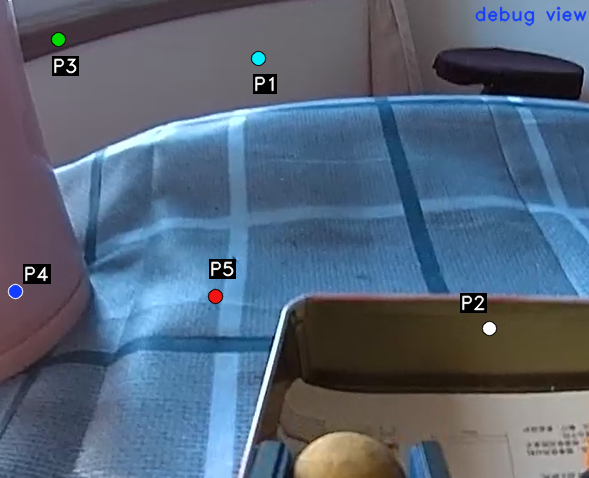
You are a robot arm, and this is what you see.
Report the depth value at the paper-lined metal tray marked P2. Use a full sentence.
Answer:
The distance between the lens and the paper-lined metal tray marked P2 is 185 millimetres.
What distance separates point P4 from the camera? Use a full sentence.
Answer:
The distance from the camera to point P4 is 239 millimetres.
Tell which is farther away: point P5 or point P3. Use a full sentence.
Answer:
Given point P5 and point P3, the farther one from the lens is point P3.
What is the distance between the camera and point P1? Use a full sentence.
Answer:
The camera is separated from point P1 by 1652 millimetres.
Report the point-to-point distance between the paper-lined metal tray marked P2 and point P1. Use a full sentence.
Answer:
The real-world distance between the paper-lined metal tray marked P2 and point P1 is approximately 1601 millimetres.
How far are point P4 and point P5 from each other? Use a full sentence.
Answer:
Going straight from point P4 to point P5 covers 103 millimetres.
